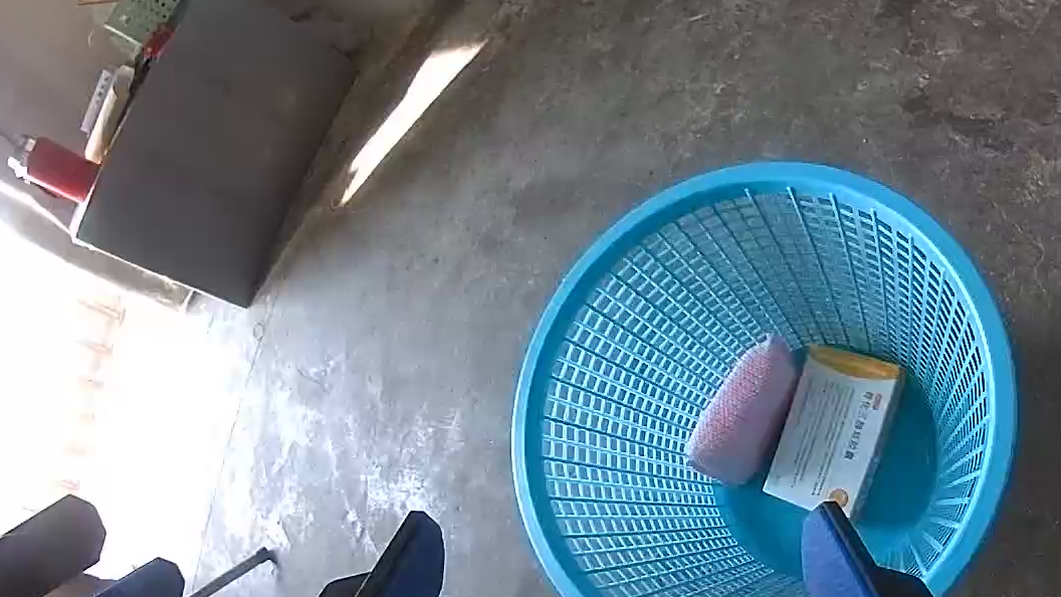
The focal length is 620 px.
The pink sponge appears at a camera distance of 424 mm.
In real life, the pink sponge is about 111 mm long.
